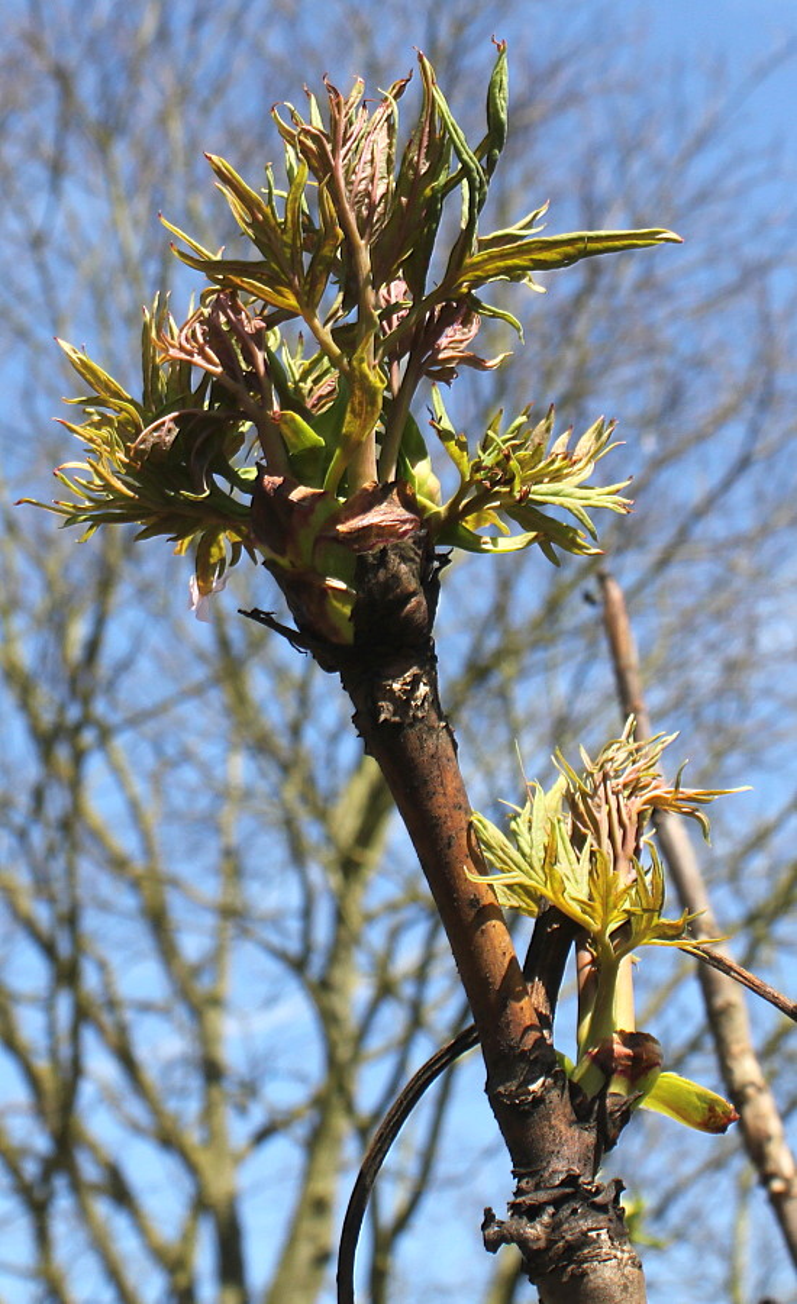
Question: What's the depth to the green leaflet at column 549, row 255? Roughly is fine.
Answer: About 28cm from the camera.

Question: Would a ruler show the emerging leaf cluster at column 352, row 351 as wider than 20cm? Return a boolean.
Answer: False

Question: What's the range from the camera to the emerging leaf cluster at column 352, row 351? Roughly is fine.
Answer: I'd say 28cm.

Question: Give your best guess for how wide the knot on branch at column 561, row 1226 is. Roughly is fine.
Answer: It's about 2cm across.

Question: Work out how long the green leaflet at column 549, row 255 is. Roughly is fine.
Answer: Around 3cm long.

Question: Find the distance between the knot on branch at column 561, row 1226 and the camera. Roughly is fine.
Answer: I'd estimate 26cm.

